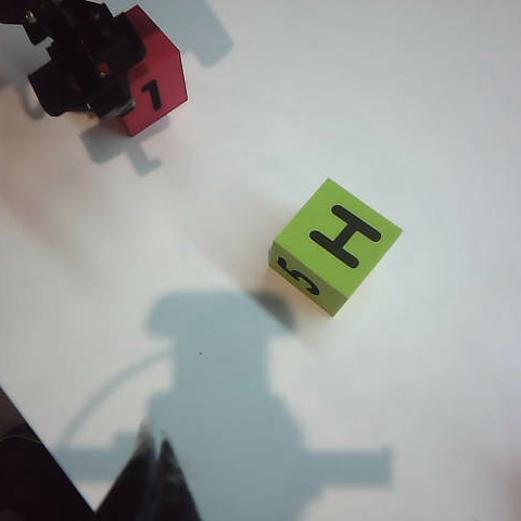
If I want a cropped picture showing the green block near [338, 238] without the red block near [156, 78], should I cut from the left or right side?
left
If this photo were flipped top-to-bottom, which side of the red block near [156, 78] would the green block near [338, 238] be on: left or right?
right
